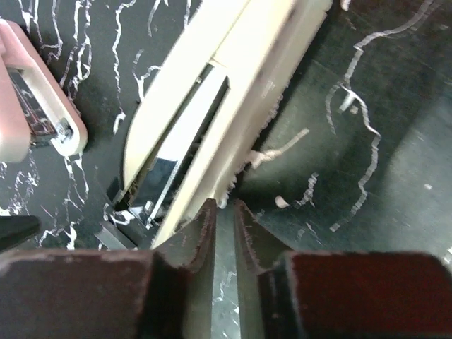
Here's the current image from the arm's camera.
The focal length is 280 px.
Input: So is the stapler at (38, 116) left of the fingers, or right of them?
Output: left
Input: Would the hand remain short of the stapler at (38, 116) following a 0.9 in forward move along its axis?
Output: yes
